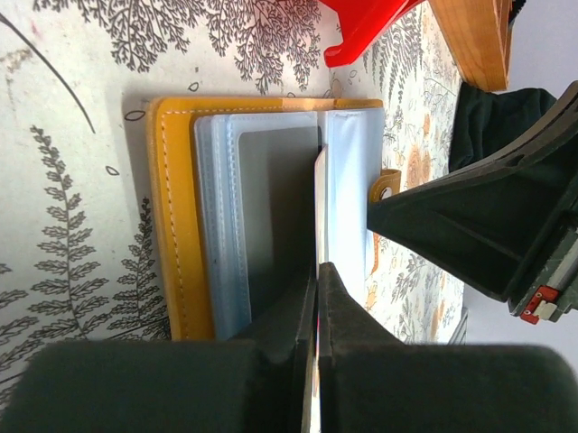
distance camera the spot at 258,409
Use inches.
1.6 in.
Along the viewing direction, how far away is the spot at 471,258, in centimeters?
18.6 cm.
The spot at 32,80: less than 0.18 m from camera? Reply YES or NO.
YES.
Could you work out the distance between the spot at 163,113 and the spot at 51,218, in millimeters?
32 mm.
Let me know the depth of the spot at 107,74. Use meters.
0.090 m.
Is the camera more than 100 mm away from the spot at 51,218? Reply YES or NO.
NO.
